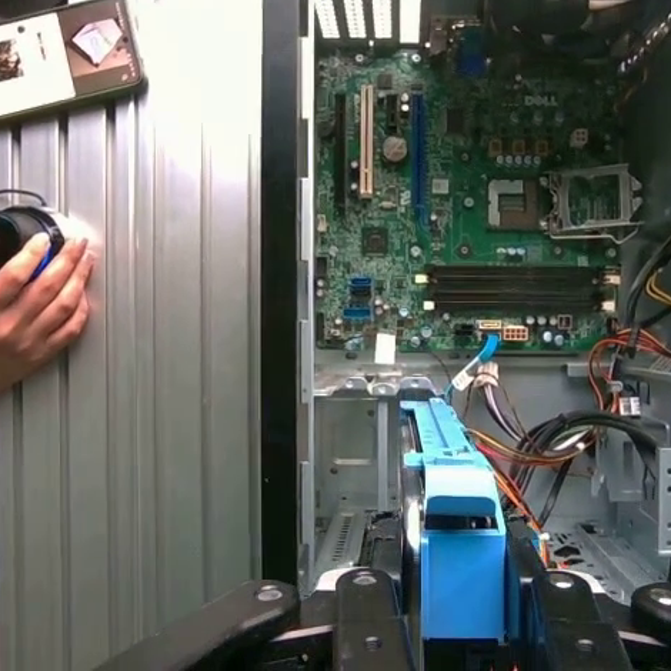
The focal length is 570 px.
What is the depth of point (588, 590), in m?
0.11
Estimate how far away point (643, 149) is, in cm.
42.5
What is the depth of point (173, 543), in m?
0.47
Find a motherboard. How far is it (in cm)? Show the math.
Pixel: (474, 192)
Opposite edges: (474, 346), (478, 50)
Span in the image = sqrt((478 - 474)^2 + (346 - 50)^2) = 296 px
Physical span ≈ 23.4 cm
Distance = focal length * physical span / span in the image = 570 * 23.4 / 296 = 45.1 cm
